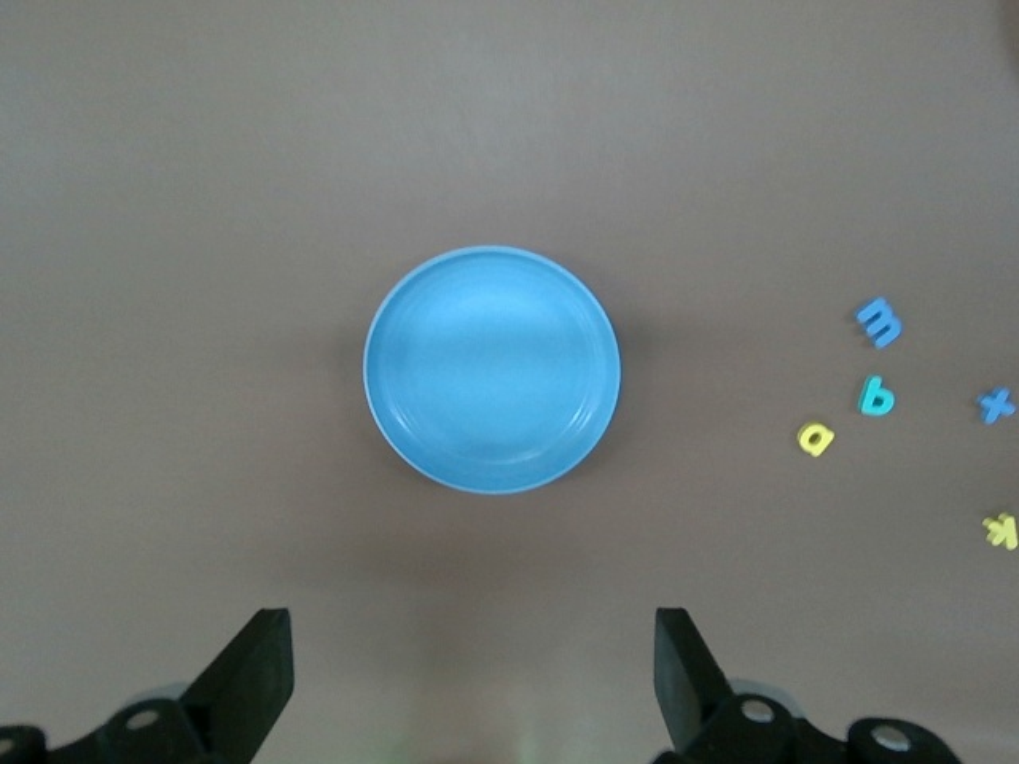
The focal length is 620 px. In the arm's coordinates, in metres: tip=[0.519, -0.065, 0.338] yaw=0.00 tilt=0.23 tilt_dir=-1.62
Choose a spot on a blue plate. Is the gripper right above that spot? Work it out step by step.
Blue plate: pixel (494, 350)
Where the gripper would land: (504, 334)
Gap right in the picture ≈ -0.008 m
Gap up in the picture ≈ -0.013 m
Picture right, in the arm's axes = (cos(yaw), sin(yaw)) = (cos(0.00), sin(0.00)) = (1.000, 0.000)
Picture up, in the arm's axes = (-sin(yaw), cos(yaw)) = (0.000, 1.000)
Move = gap right × picture right + gap up × picture up = -0.008 × (1.000, 0.000) + (-0.013) × (0.000, 1.000) = (-0.008, -0.013) m
Goal = tip + move = (0.519, -0.065) + (-0.008, -0.013) = (0.511, -0.078) m
Length of the move = √((-0.008)² + (-0.013)²) = 0.015 m
Lined up (within 0.02 m)? 0.015 < 0.02, so yes
